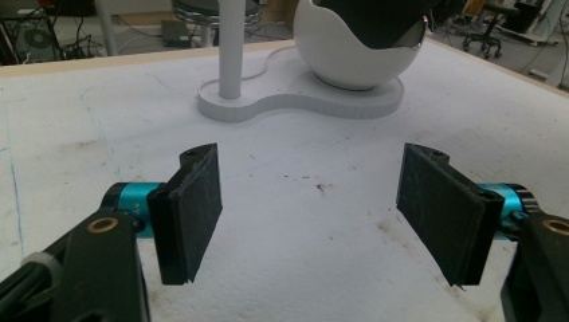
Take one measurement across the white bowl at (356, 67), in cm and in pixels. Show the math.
Physical span ≈ 12.3 cm
Edges: (294, 37), (413, 59)
Apparent span = sqrt((413 - 294)^2 + (59 - 37)^2) = 121 px
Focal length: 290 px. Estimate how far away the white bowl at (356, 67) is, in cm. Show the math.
Distance from the camera = focal length * physical span / apparent span = 290 * 12.3 / 121 = 29.5 cm
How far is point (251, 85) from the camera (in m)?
0.30
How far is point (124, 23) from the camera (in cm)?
211.7
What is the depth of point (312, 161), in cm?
23.9
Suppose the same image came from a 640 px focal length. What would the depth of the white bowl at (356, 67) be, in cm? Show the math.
Distance from the camera = focal length * physical span / apparent span = 640 * 12.3 / 121 = 65.1 cm
